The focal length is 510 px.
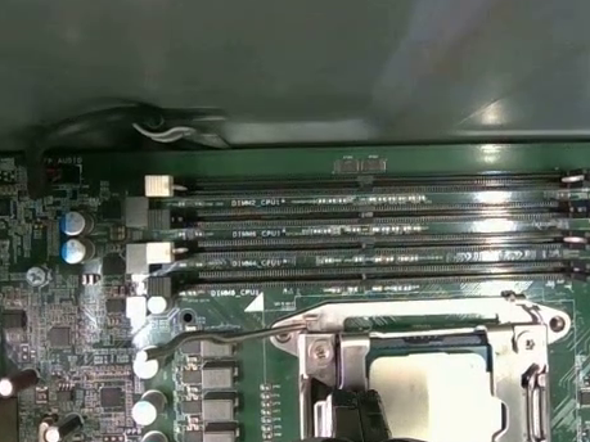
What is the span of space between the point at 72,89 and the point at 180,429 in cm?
11.6

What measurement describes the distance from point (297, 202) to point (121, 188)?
0.197 feet

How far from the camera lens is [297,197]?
17.3 centimetres

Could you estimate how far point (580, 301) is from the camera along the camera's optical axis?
17.1cm

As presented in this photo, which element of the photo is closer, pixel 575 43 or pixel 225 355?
pixel 575 43

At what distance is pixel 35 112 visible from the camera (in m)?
0.133

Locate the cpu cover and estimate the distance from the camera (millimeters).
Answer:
(531, 389), 165 millimeters

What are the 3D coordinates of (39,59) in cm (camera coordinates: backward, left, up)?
(-9.6, 4.7, 3.0)

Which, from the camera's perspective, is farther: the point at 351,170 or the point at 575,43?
the point at 351,170

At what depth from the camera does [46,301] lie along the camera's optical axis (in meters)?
0.177

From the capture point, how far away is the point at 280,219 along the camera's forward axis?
17.3cm

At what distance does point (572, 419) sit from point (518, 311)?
43 millimetres

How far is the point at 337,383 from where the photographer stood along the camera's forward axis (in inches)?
6.55

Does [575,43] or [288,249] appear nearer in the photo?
[575,43]

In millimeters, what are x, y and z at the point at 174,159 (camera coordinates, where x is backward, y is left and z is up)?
(-175, 41, 21)

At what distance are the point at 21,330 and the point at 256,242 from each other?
3.34 inches

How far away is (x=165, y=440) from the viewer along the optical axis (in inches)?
6.83

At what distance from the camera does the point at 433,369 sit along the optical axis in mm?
164

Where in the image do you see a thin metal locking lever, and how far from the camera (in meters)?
(225, 337), 0.169 meters
